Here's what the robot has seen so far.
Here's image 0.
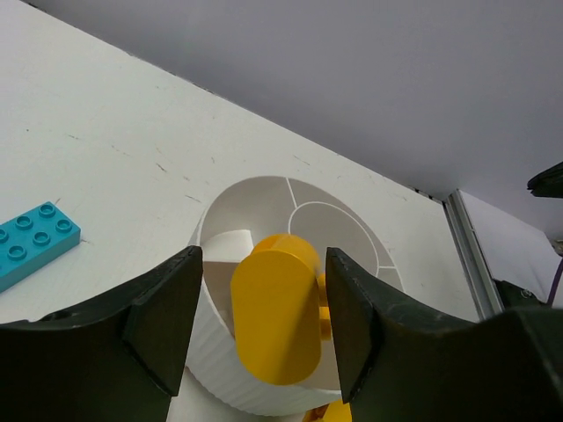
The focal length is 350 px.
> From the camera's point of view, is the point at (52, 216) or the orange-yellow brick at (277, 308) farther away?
The point at (52, 216).
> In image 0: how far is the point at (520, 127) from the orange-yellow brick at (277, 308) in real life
~21.6 inches.
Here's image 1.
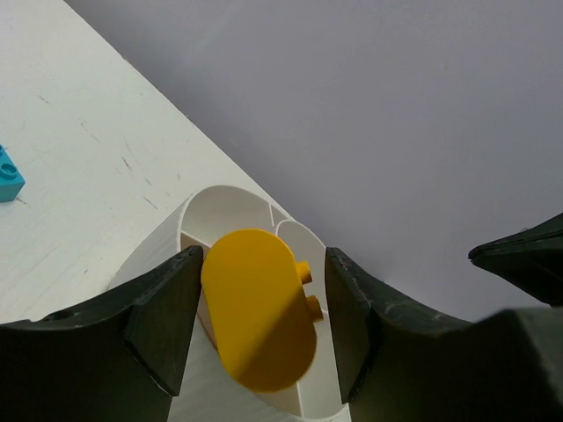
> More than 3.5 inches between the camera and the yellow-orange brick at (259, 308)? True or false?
True.
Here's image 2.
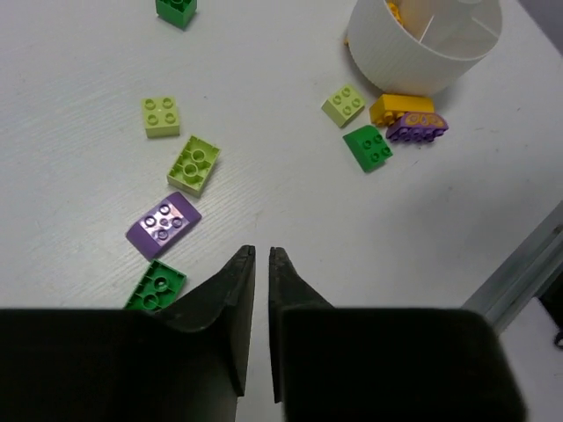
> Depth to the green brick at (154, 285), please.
~11.4 inches.
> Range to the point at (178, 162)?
~12.5 inches.
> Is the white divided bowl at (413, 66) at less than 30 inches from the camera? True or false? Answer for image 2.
True.
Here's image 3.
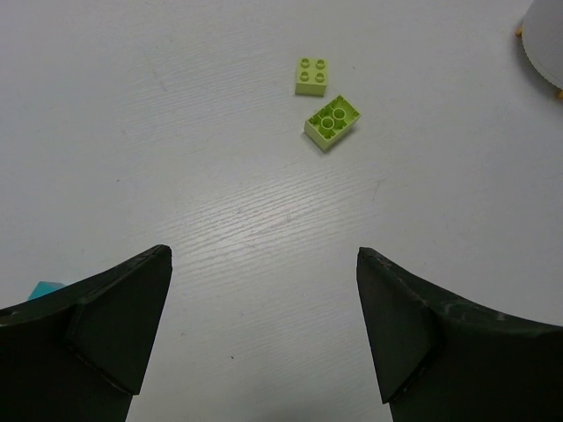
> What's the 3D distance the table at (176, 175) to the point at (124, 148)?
~2.4 inches.
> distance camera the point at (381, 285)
~4.5 inches.
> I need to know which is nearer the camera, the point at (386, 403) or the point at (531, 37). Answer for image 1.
The point at (386, 403).
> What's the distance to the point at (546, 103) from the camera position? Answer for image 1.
~18.4 inches.
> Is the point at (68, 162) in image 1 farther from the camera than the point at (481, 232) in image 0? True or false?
False.
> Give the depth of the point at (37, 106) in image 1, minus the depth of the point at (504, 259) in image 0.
-10.2 inches.
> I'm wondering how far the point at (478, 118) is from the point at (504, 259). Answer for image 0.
~8.7 inches.
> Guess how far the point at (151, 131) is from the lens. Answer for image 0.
~14.2 inches.
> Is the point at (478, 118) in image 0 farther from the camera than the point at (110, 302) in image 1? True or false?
True.
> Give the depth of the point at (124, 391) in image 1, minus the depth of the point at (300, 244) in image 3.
-10.1 inches.
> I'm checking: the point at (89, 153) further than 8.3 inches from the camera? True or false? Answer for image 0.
True.
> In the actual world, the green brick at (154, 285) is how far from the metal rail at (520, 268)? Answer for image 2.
~16.3 inches.
